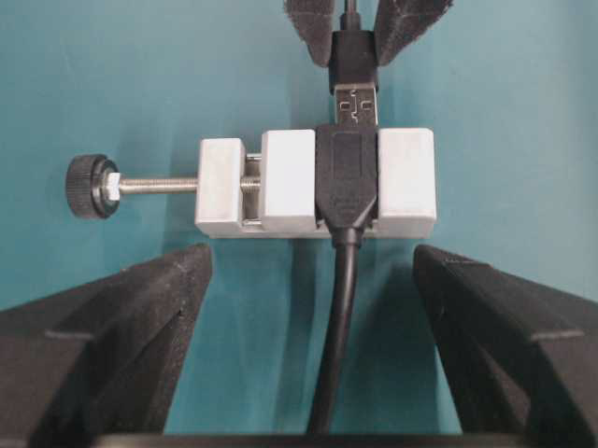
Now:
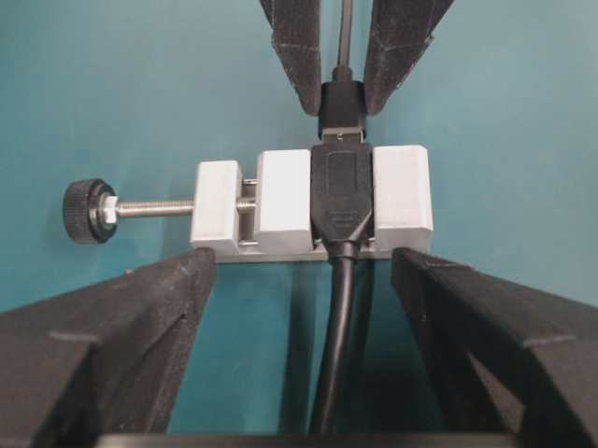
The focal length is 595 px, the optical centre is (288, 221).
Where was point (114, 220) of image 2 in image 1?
[117, 197]
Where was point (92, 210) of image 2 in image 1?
[96, 188]
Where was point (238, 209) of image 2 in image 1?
[242, 189]
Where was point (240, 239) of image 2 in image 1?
[244, 218]
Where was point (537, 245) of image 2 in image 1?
[535, 220]
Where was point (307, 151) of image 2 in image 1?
[312, 131]
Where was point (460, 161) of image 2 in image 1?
[463, 130]
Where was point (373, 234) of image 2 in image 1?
[376, 218]
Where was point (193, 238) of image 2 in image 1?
[198, 219]
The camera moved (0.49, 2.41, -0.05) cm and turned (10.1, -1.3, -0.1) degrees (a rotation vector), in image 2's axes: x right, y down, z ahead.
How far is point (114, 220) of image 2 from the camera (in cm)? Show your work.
Match in image 1: (117, 197)
Lens distortion: small
Without the rotation = (117, 197) rotated by (-10.1, 1.3, 0.1) degrees = (130, 302)
Disparity in y = 302 − 220 = 82 px
Pixels from centre = 302 − 221 = 81 px
Depth = (focal length × move down − pixels from centre × move ahead) / disparity = (595 × 2.41 − 81 × (-0.05)) / 82 = (1433.95 − (-4.05)) / 82 = 1438 / 82 = 17.5 cm
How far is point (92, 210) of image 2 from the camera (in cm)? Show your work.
Match in image 1: (96, 188)
Lens distortion: small
Without the rotation = (96, 188) rotated by (-10.1, 1.3, 0.1) degrees = (110, 293)
Disparity in y = 293 − 210 = 83 px
Pixels from centre = 293 − 221 = 72 px
Depth = (focal length × move down − pixels from centre × move ahead) / disparity = (595 × 2.41 − 72 × (-0.05)) / 83 = (1433.95 − (-3.6)) / 83 = 1437.55 / 83 = 17.3 cm
